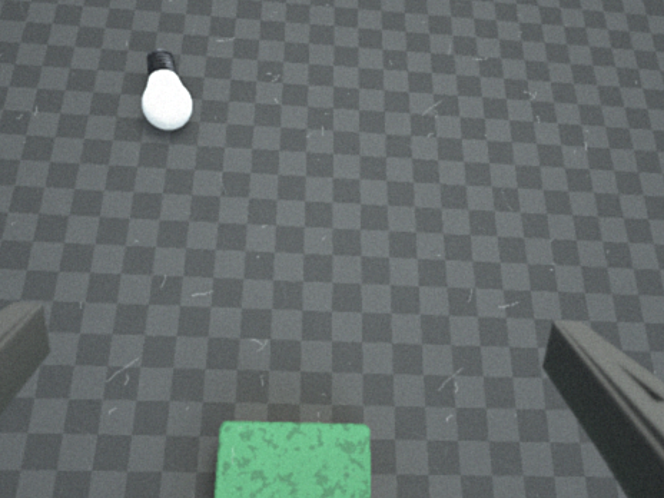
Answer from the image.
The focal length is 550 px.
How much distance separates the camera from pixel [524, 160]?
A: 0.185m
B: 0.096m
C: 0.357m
C
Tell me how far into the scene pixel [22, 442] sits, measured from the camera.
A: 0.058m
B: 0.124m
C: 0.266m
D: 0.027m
C
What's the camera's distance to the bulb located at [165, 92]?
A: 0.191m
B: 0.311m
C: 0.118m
B
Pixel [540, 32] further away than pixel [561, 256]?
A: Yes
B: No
A
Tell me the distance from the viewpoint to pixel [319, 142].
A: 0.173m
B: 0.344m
B
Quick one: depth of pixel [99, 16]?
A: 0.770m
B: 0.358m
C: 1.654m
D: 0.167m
B
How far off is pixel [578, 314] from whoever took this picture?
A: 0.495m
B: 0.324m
B
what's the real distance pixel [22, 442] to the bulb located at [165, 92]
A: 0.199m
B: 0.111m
A
